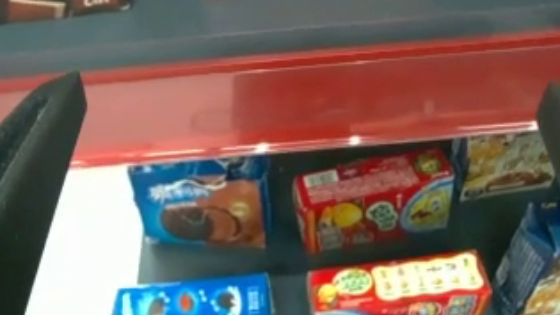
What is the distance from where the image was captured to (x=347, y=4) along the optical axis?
0.772 ft

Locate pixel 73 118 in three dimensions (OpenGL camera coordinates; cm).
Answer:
(-4.2, 0.8, -11.7)

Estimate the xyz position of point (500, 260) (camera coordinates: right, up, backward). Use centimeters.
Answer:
(20.7, -9.7, -56.1)

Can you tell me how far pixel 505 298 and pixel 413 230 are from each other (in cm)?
9.9

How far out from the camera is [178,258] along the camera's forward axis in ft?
1.922

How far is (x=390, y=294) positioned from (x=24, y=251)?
0.421 metres

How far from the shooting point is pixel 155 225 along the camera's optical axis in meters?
0.580

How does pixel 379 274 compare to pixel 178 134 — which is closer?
pixel 178 134

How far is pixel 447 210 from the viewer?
55.7 centimetres

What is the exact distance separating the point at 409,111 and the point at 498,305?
373mm

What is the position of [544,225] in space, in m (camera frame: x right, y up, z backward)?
(0.206, -0.052, -0.464)

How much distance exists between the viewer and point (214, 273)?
0.575 meters

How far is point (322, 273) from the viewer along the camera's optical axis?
1.640ft

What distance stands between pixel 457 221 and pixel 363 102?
38.5 cm

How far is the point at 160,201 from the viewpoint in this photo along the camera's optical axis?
56.2cm

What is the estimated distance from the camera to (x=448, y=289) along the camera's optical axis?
19.02 inches

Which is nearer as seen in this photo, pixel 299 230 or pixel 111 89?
pixel 111 89

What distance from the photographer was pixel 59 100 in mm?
111

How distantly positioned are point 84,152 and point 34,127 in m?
0.143

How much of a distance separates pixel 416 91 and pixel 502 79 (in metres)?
0.034
